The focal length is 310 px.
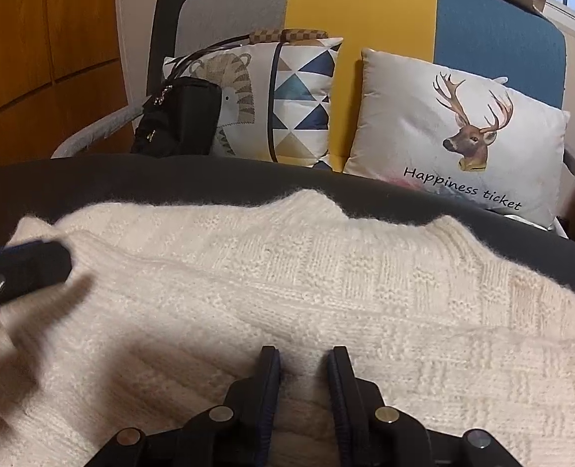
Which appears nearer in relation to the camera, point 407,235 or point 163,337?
point 163,337

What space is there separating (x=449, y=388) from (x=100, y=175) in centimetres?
40.6

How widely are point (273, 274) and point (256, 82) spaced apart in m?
0.610

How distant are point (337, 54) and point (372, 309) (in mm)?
714

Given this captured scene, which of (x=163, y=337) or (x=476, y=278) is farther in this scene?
(x=476, y=278)

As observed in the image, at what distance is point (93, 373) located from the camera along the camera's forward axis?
0.109 m

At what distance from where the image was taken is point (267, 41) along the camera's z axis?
0.646 m

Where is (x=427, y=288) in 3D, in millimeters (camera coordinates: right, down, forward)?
(77, 29, 154)

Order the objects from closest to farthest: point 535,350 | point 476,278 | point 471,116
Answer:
1. point 535,350
2. point 476,278
3. point 471,116

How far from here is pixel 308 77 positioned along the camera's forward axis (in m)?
0.615

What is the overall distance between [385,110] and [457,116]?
15.3cm

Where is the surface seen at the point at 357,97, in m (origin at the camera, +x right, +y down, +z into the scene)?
(0.164, -0.337, 0.683)

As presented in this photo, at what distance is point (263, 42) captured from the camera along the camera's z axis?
64.8 cm

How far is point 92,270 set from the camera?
149 mm

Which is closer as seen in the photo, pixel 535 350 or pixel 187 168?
pixel 535 350

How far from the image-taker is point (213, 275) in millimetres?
157

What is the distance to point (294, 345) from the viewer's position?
0.413 feet

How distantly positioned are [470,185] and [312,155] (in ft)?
1.177

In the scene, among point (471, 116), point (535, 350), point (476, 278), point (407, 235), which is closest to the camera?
point (535, 350)

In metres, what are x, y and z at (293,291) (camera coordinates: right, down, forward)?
(0.003, 0.029, 0.153)

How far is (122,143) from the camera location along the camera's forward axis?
1149mm

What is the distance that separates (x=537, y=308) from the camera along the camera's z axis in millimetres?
136

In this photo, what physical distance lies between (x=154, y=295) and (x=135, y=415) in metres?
0.060
